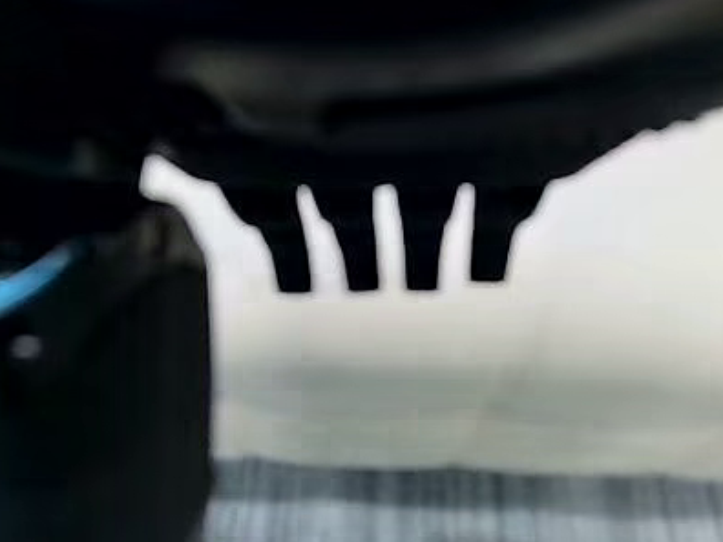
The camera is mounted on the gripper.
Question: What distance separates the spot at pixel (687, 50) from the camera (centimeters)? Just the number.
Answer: 5.9

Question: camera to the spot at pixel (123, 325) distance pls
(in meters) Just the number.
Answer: 0.088

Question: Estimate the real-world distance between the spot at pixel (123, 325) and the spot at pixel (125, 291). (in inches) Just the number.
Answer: 0.2

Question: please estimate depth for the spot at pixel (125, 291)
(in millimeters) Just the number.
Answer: 87

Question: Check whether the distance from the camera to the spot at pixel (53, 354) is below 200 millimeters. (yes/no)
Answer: yes

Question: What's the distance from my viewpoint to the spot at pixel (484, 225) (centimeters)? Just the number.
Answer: 10.4

